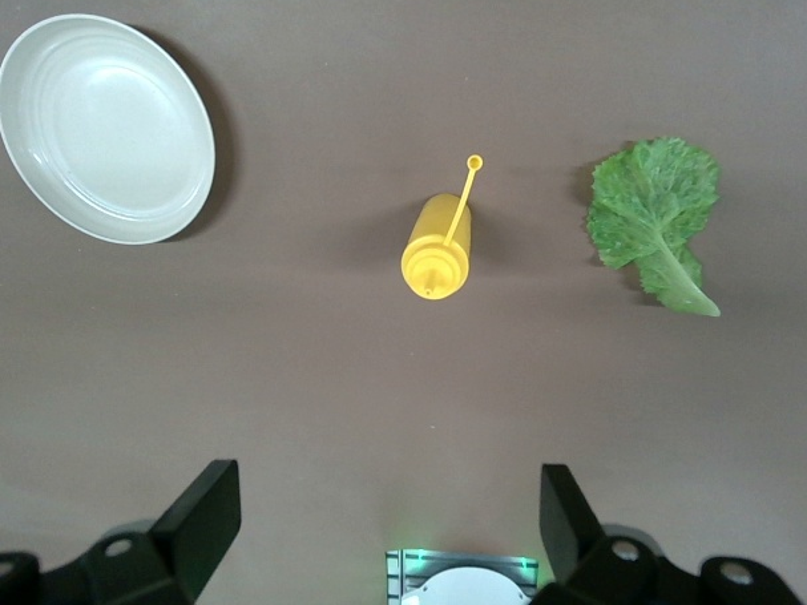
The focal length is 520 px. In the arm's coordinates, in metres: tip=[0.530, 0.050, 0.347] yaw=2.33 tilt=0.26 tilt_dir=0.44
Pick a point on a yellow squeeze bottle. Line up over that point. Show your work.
Yellow squeeze bottle: at (435, 258)
Where the gripper would land: (433, 272)
Error right in the image ≈ 0.000 m
Error up in the image ≈ 0.009 m
Image right, in the arm's axes = (cos(yaw), sin(yaw)) = (cos(2.33), sin(2.33)) = (-0.688, 0.725)
Image up, in the arm's axes = (-sin(yaw), cos(yaw)) = (-0.725, -0.688)
Move = error right × image right + error up × image up = 0.000 × (-0.688, 0.725) + 0.009 × (-0.725, -0.688) = (-0.007, -0.006) m
New position = tip + move = (0.530, 0.050) + (-0.007, -0.006) = (0.523, 0.044) m
Length of the move = √((-0.007)² + (-0.006)²) = 0.009 m
Lined up already (within 0.02 m)? 0.009 < 0.02, so yes
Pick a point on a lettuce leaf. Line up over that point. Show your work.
Lettuce leaf: at (657, 186)
Where the gripper would land: (433, 272)
Error right in the image ≈ 0.185 m
Error up in the image ≈ 0.035 m
Image right, in the arm's axes = (cos(yaw), sin(yaw)) = (cos(2.33), sin(2.33)) = (-0.688, 0.725)
Image up, in the arm's axes = (-sin(yaw), cos(yaw)) = (-0.725, -0.688)
Move = error right × image right + error up × image up = 0.185 × (-0.688, 0.725) + 0.035 × (-0.725, -0.688) = (-0.153, 0.110) m
New position = tip + move = (0.530, 0.050) + (-0.153, 0.110) = (0.377, 0.160) m
Length of the move = √((-0.153)² + 0.110²) = 0.188 m
Lined up already (within 0.02 m)? 0.188 ≥ 0.02, so no
